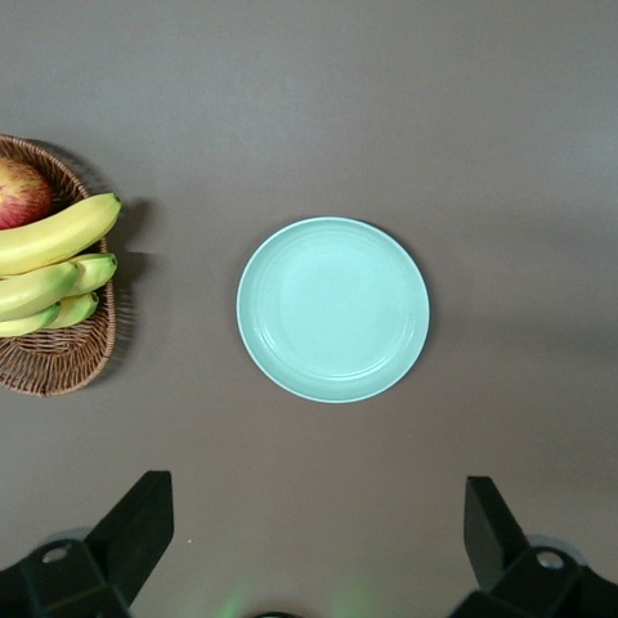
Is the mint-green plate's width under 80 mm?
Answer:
Nope.
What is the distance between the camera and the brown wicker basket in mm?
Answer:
571 mm.
